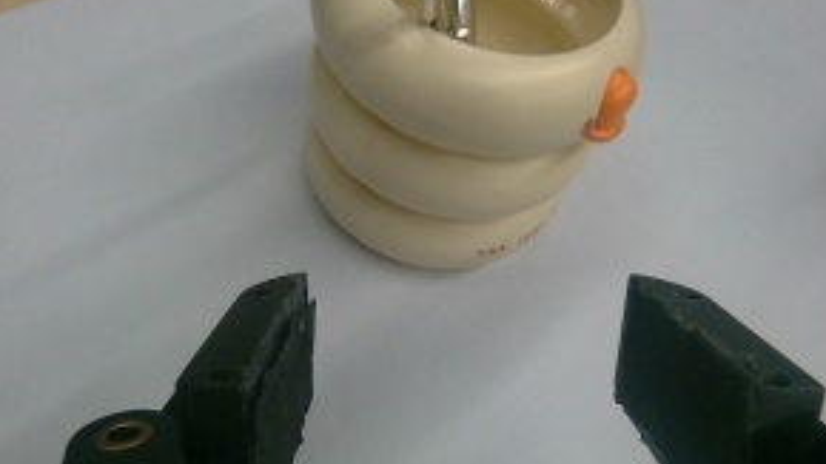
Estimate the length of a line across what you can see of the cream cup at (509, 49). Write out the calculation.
Actual size ≈ 9.1 cm
Endpoints: (320, 49), (642, 49)
Size in pixels = 642 - 320 = 322 px
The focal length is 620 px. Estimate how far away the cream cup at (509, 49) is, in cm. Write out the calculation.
Distance = focal length · actual size / size in pixels = 620 · 9.1 / 322 = 17.5 cm
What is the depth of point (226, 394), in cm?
7.0
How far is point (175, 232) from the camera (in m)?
0.229
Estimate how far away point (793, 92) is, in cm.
33.5
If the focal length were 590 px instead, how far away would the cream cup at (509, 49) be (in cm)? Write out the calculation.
Distance = focal length · actual size / size in pixels = 590 · 9.1 / 322 = 16.7 cm
